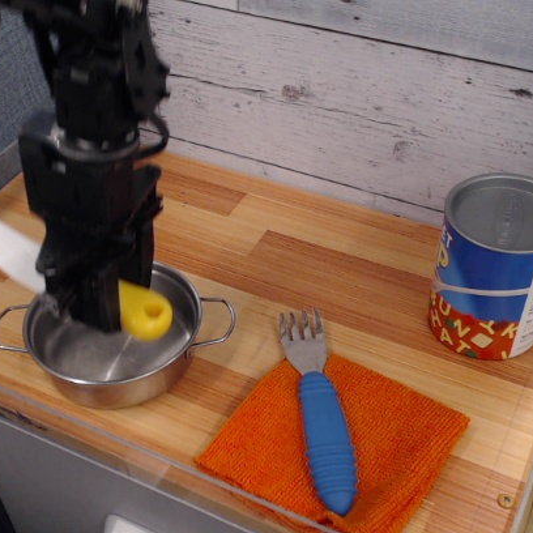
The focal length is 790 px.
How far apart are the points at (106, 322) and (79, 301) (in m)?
0.02
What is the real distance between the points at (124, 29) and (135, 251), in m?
0.13
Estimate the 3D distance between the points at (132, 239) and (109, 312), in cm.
4.2
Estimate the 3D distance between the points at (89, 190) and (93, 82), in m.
0.05
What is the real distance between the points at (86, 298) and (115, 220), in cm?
5.0
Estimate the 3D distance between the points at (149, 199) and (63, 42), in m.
0.10
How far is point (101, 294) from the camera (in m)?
0.40
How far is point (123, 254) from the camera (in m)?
0.43
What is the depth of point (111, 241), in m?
0.41
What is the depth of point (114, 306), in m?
0.41
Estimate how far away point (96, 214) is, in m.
0.38
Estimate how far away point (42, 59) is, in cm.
34.3
